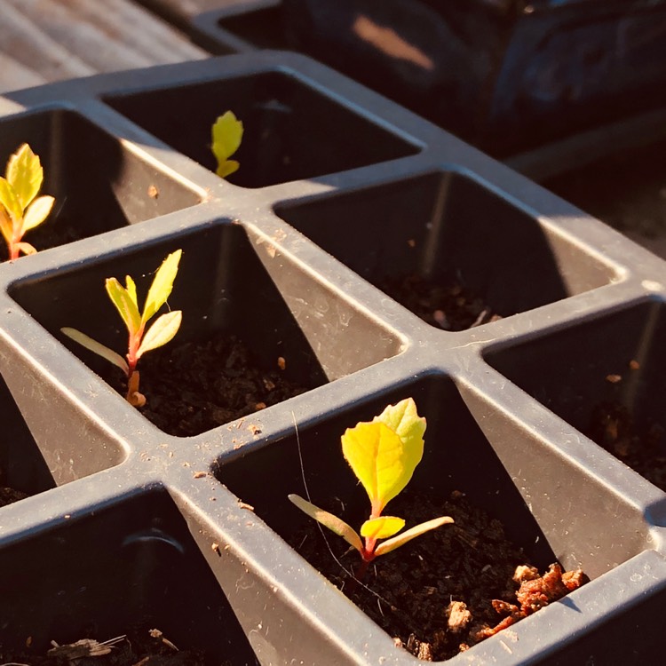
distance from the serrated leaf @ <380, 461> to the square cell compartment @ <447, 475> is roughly 3.2 centimetres
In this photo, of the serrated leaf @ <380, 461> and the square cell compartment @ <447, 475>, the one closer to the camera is the serrated leaf.
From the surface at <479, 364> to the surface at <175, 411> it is 4.1 centimetres.
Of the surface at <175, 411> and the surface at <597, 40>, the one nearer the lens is the surface at <175, 411>.
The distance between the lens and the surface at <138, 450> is 19.4 centimetres.
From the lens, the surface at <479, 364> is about 21.6 centimetres away.
